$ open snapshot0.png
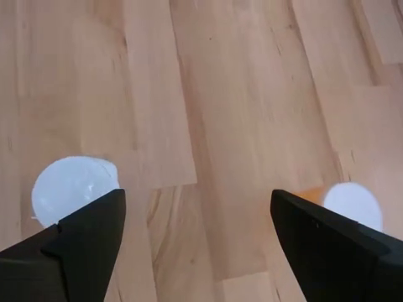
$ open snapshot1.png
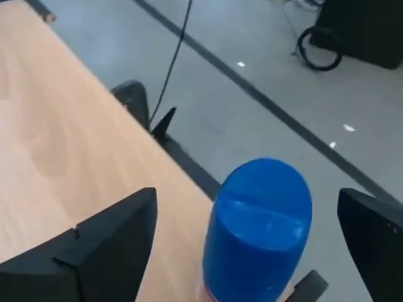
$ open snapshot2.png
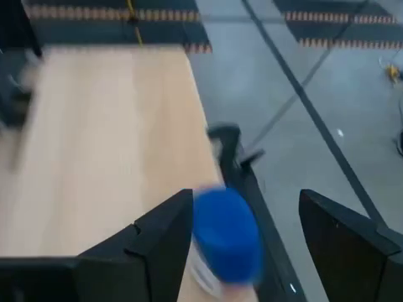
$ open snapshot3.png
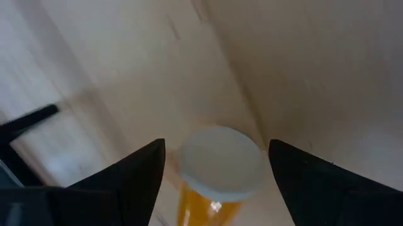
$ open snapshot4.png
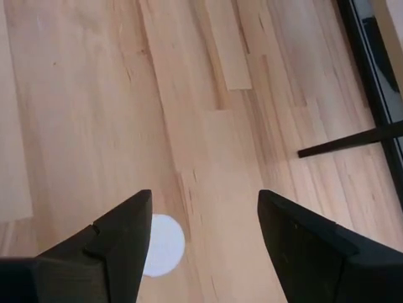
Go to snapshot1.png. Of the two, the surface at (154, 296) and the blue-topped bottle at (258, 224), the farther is the surface at (154, 296).
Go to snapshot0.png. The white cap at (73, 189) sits thirteen centimetres from the camera.
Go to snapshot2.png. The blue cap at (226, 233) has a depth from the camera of sixteen centimetres.
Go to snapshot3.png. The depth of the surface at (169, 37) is eleven centimetres.
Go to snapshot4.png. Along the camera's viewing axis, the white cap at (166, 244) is twenty centimetres out.
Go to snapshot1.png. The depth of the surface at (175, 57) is one hundred eighty centimetres.
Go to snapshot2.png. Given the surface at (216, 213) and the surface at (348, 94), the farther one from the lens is the surface at (348, 94).
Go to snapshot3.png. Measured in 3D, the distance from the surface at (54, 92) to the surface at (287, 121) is twenty centimetres.
